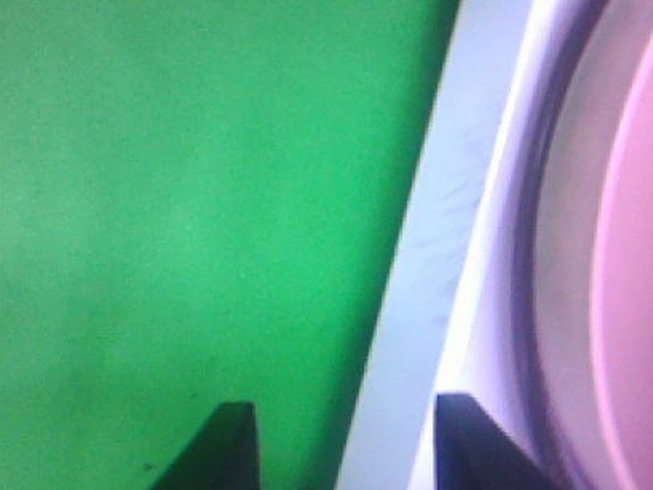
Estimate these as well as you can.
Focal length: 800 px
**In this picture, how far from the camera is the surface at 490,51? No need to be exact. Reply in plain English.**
20 cm from the camera.

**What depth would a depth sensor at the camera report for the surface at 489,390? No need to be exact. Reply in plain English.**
The surface at 489,390 sits about 21 cm away.

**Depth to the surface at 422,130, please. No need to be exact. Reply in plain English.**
Its depth is about 24 cm.

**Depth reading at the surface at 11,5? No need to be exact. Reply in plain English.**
Depth: 17 cm.

